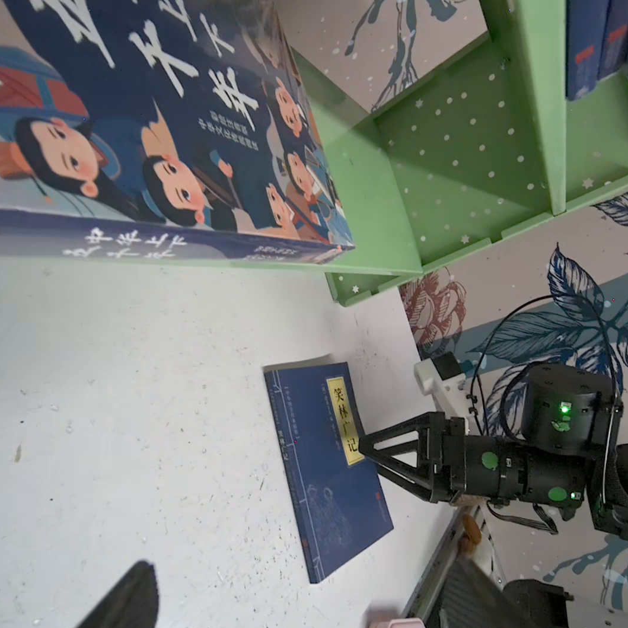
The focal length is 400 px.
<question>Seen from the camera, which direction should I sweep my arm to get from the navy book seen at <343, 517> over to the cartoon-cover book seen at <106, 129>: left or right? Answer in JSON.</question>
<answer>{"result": "left"}</answer>
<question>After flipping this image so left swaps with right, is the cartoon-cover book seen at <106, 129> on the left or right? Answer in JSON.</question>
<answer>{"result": "right"}</answer>
